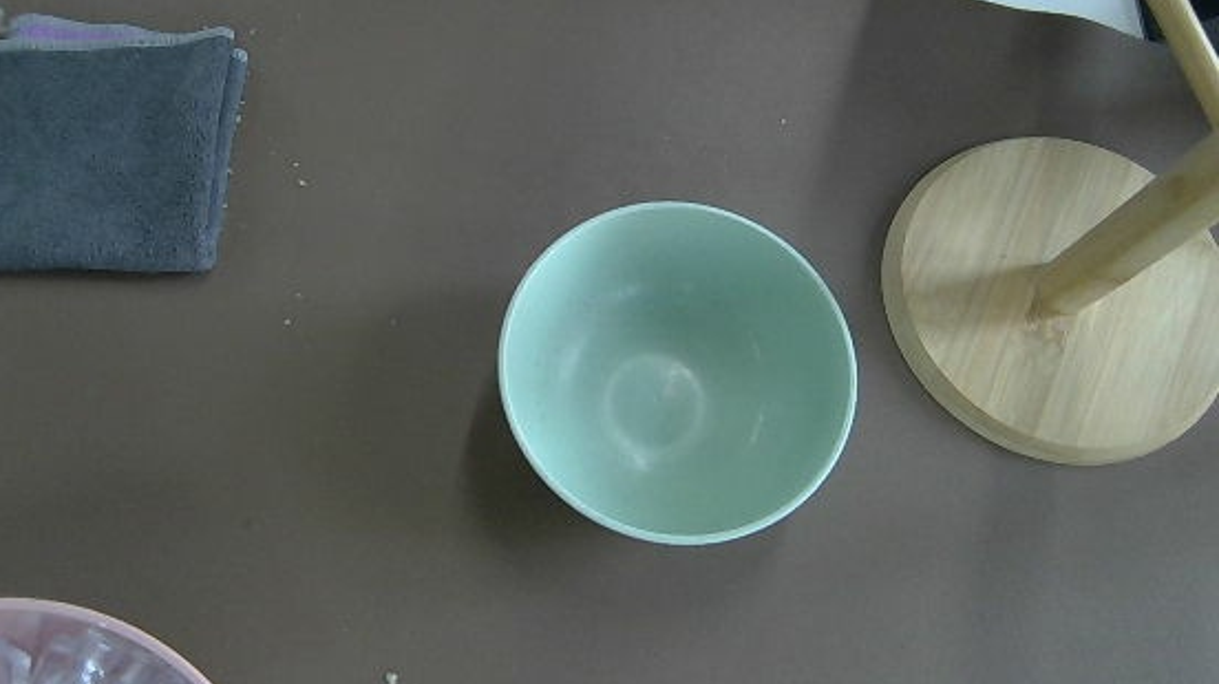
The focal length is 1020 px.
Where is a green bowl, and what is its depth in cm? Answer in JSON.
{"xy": [676, 358], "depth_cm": 43.2}
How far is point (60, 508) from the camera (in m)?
0.425
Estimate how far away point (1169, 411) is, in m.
0.425
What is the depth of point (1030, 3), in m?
0.622
